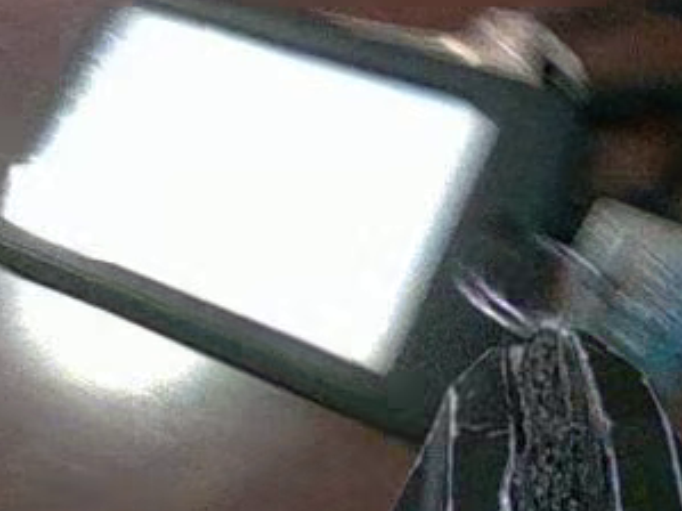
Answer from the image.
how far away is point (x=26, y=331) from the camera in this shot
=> Around 16.8 centimetres.
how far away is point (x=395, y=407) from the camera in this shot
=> Around 14.7 centimetres.
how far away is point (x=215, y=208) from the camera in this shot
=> Around 16.5 centimetres.
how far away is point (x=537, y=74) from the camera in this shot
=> Around 16.3 centimetres.
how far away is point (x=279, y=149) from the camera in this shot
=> Around 16.6 centimetres.
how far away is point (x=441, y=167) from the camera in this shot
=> Around 15.6 centimetres.
